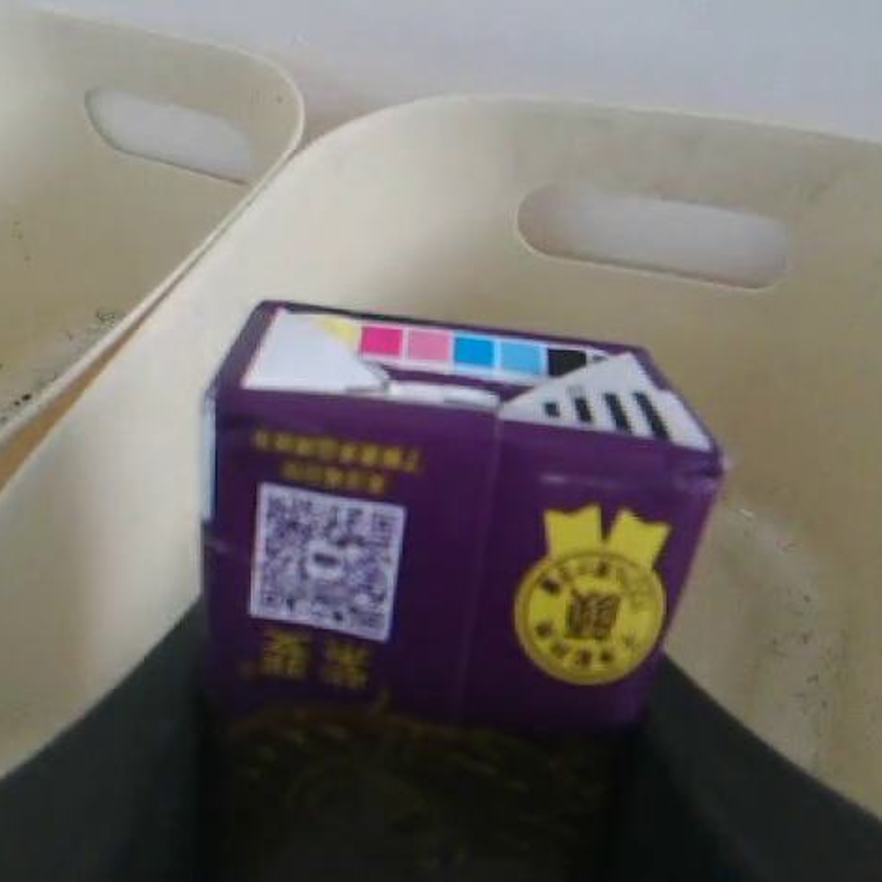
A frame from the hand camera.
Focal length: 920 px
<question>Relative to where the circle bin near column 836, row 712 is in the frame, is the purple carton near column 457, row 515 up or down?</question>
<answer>Up.</answer>
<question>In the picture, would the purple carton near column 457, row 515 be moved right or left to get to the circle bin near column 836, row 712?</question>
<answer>Right.</answer>
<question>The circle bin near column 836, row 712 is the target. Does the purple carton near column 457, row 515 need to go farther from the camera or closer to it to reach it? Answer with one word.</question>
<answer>Farther.</answer>
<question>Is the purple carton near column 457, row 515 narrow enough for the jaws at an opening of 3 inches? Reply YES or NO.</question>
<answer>YES.</answer>
